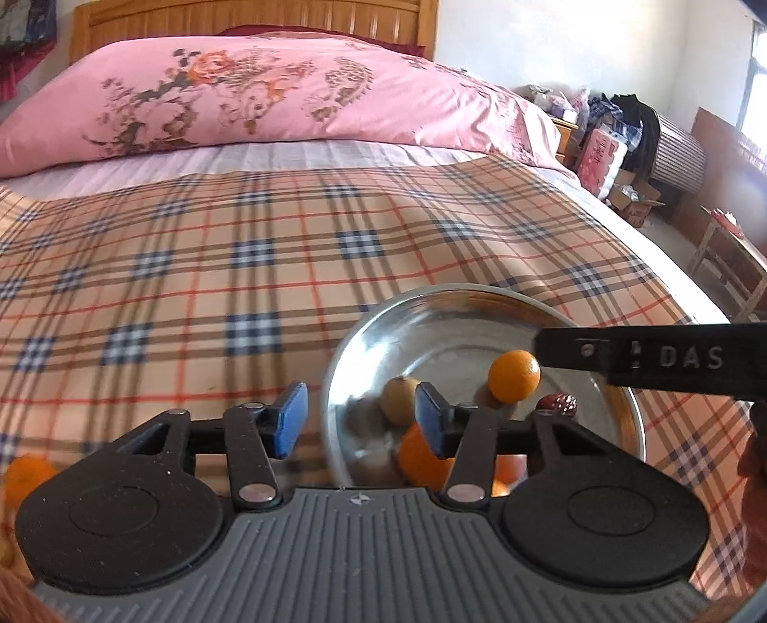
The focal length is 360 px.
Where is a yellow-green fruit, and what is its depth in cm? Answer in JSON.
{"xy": [398, 397], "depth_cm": 19.6}
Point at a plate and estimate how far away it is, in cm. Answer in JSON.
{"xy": [443, 336], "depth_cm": 24.6}
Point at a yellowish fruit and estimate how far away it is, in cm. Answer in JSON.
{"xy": [515, 373], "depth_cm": 20.6}
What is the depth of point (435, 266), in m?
0.308
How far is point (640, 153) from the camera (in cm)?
175.9
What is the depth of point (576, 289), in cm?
28.2
